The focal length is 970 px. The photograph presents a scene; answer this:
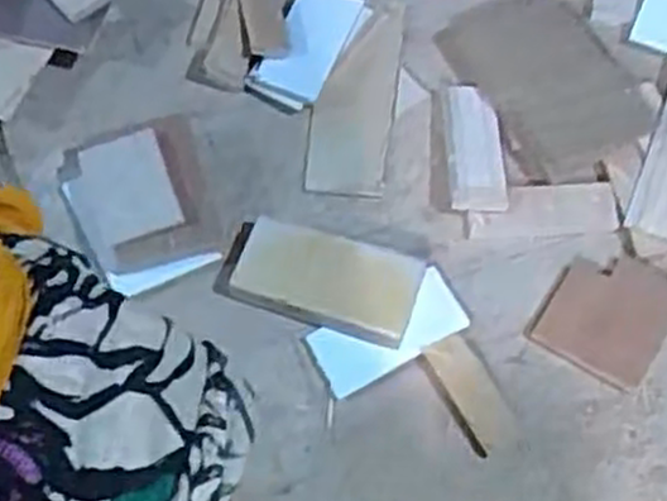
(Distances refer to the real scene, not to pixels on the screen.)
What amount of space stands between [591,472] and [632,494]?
0.023 meters

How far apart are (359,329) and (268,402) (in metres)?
0.065

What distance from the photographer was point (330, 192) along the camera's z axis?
1.957ft

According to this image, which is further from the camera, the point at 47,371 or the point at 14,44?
the point at 14,44

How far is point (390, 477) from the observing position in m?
0.522

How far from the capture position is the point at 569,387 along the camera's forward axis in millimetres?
547

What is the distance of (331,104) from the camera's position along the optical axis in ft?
2.018

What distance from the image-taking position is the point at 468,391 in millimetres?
540

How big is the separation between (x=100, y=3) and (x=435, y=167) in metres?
0.230

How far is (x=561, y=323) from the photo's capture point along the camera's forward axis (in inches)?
22.13

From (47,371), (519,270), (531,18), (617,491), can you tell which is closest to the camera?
(47,371)

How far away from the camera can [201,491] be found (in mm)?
304

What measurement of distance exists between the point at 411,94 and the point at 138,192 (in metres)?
0.186

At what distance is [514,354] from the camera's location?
55.5 cm

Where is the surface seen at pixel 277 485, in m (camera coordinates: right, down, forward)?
(-0.030, 0.126, 0.518)

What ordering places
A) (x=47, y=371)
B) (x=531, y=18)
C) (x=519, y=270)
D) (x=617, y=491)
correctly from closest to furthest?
(x=47, y=371) < (x=617, y=491) < (x=519, y=270) < (x=531, y=18)

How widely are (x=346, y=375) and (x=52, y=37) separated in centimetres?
27.5

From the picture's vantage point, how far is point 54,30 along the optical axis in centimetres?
60.0

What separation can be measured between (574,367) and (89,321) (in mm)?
345

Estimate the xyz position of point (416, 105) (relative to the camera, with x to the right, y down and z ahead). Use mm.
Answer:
(53, -92, 622)

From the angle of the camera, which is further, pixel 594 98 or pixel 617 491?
pixel 594 98

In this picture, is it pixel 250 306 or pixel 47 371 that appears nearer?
pixel 47 371

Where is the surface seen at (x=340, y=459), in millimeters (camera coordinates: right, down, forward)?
(4, 114, 525)
